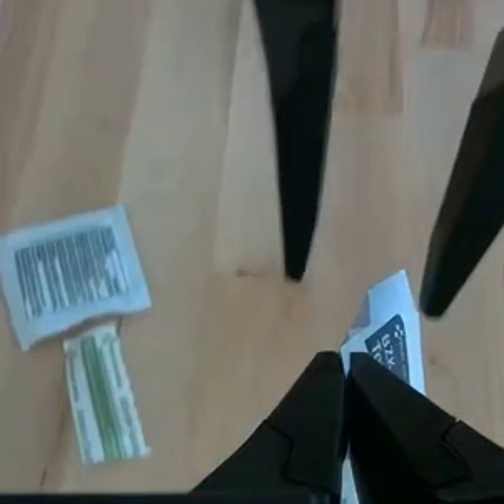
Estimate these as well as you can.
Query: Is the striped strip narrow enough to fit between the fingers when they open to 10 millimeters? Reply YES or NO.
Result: NO
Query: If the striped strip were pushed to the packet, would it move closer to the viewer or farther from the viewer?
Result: closer
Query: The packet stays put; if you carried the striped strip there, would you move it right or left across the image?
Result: right
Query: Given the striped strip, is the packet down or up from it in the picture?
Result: up
